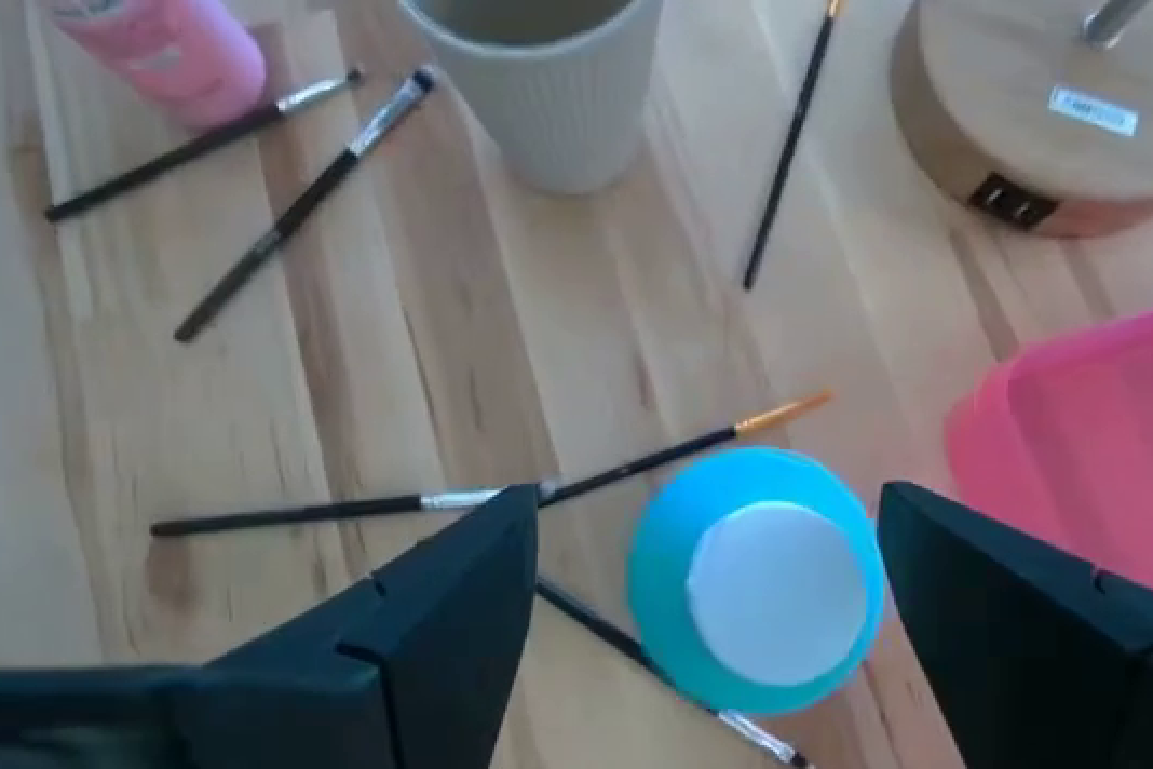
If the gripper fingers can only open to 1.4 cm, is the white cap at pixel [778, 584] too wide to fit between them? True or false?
true
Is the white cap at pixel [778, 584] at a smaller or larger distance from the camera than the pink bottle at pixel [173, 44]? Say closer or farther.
closer
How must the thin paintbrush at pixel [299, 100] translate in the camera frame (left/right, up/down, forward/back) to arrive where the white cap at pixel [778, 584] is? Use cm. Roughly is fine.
right by 17 cm / down by 15 cm / back by 19 cm
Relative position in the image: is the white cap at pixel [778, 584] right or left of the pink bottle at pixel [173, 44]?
right
